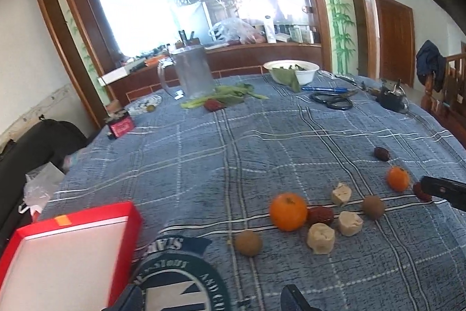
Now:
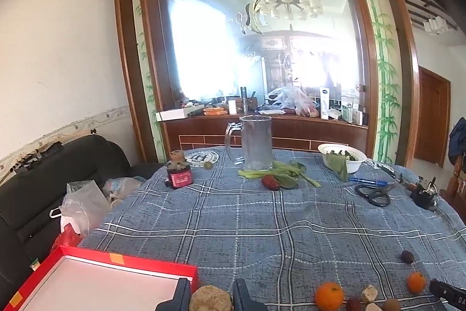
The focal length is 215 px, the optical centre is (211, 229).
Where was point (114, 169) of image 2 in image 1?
[71, 145]
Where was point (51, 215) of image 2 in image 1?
[20, 211]
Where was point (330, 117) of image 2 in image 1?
[278, 40]
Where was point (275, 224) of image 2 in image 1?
[220, 142]
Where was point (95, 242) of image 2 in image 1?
[49, 215]
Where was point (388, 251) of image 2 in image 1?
[357, 150]
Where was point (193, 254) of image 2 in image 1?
[136, 193]
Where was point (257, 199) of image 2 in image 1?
[198, 123]
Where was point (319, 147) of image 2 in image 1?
[266, 65]
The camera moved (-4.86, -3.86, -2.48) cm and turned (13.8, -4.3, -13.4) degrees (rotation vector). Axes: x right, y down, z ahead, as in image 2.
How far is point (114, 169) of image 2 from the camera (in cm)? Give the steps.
In image 1: (71, 145)
Lens distortion: too large to triangulate
Depth by eye ≈ 119.3 cm
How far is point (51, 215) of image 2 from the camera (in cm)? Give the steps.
In image 1: (20, 211)
Lens distortion: too large to triangulate
Depth by eye ≈ 81.5 cm
